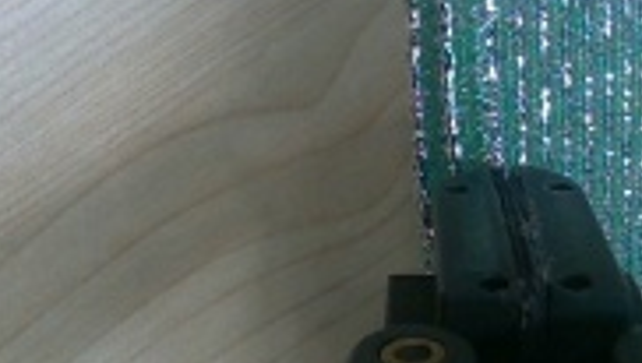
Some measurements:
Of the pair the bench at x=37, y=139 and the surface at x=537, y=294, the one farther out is the bench at x=37, y=139.
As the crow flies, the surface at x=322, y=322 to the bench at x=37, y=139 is 0.068 m.
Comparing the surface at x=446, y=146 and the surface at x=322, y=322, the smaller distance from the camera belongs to the surface at x=446, y=146.
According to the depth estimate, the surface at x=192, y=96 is 0.162 m from the camera.
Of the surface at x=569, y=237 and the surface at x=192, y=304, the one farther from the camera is the surface at x=192, y=304.
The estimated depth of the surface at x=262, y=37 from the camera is 0.162 m.
